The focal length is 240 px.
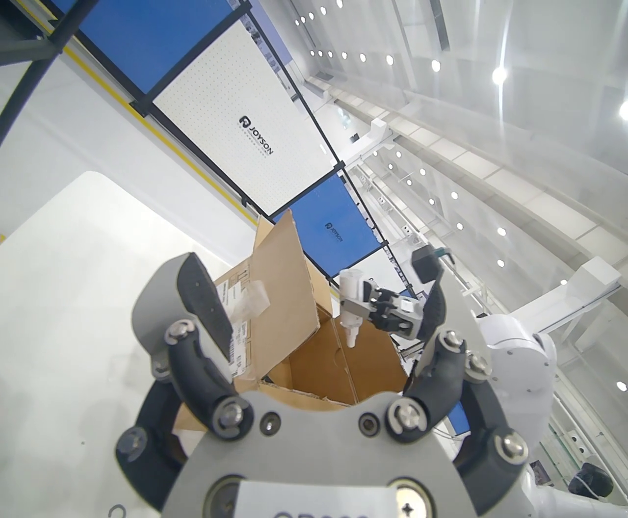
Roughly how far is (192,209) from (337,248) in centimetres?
208.7

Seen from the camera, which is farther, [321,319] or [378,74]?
[378,74]

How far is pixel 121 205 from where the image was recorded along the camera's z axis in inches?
17.09

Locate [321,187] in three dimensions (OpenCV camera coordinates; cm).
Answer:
(2.5, -83.6, 273.2)

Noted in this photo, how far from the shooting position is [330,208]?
9.691ft

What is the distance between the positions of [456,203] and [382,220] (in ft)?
7.477

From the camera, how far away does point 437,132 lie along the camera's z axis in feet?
21.895

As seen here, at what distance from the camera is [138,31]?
1521mm

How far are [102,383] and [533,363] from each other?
0.533 m

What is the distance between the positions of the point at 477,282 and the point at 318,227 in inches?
236.36

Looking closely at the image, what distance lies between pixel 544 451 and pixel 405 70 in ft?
38.491

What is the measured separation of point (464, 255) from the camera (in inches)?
277.16

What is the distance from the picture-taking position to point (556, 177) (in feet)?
15.426

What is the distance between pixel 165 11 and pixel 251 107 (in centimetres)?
84.3

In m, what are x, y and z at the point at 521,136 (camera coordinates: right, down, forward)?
(4.480, -2.743, 4.891)

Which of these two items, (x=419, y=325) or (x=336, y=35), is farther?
(x=336, y=35)

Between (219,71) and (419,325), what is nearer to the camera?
(419,325)

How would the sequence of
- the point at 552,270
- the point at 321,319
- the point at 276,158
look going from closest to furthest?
the point at 321,319, the point at 276,158, the point at 552,270

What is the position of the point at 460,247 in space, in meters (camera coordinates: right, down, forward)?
(4.343, -0.344, 7.162)

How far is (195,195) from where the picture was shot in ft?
6.251

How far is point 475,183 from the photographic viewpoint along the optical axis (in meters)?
6.329

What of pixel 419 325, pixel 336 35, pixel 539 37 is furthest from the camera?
pixel 336 35

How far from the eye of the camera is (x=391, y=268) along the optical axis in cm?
403.2
